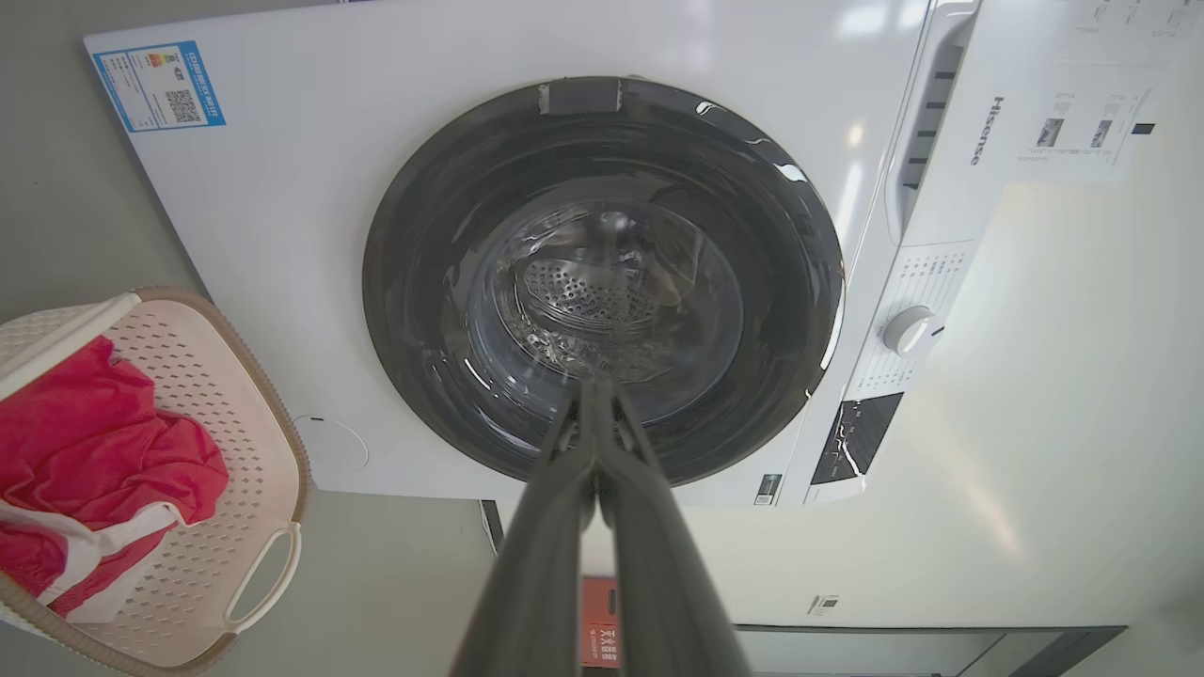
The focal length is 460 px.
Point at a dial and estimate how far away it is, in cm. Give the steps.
Location: (910, 330)
Edge pixels: (894, 352), (929, 308)
Apparent size = √((929 - 894)² + (352 - 308)²) = 56 px
Actual size ≈ 5.6 cm
Distance from the camera = focal length × actual size / apparent size = 460 × 5.6 / 56 = 46.0 cm
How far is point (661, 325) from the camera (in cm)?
54.5
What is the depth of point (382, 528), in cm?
89.9
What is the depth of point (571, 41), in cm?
35.8
